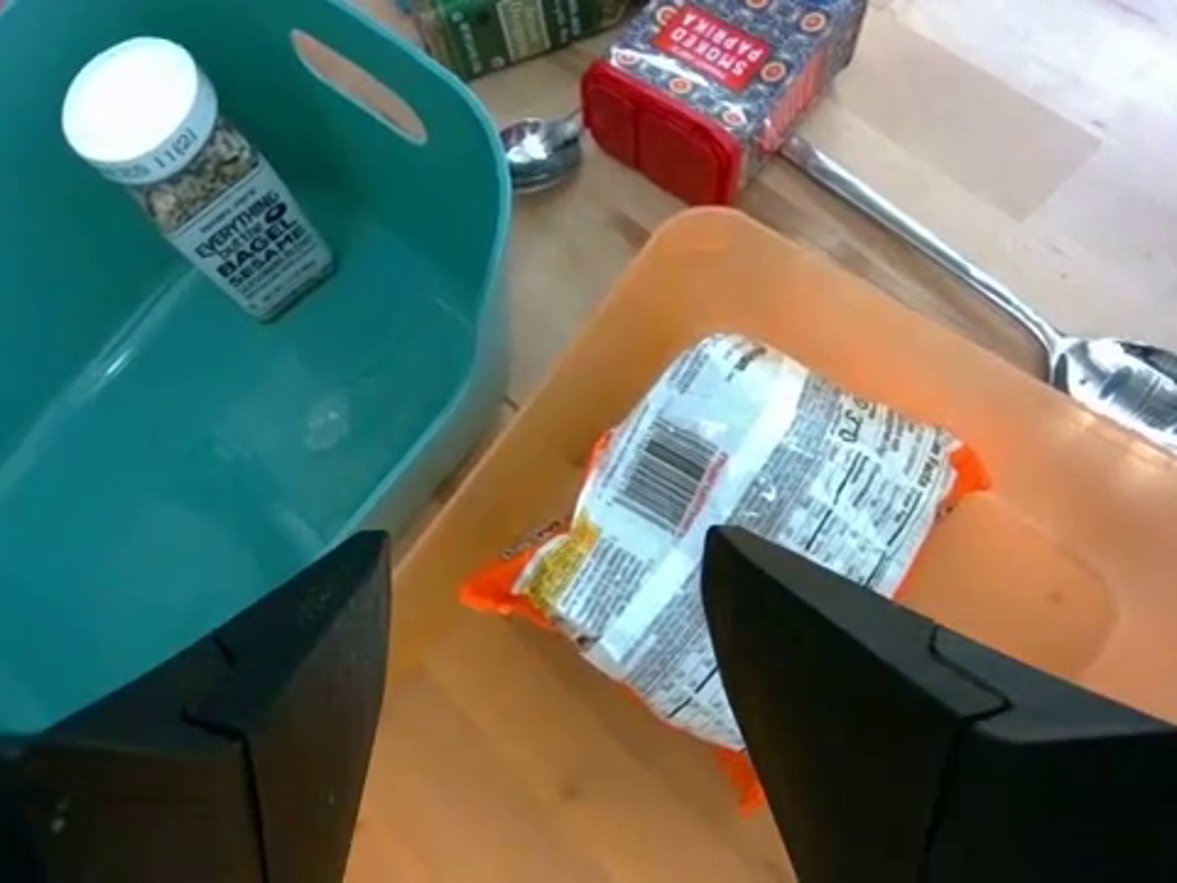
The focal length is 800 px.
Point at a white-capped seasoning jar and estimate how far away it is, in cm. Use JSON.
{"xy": [187, 182], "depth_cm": 24.8}
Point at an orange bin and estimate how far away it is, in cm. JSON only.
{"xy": [984, 616], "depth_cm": 25.3}
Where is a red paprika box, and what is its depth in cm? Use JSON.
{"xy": [739, 77], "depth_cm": 27.4}
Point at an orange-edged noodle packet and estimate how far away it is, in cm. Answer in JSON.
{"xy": [758, 467], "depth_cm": 23.1}
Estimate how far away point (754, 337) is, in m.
0.26
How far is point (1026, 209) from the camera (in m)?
0.28
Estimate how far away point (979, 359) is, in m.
0.22
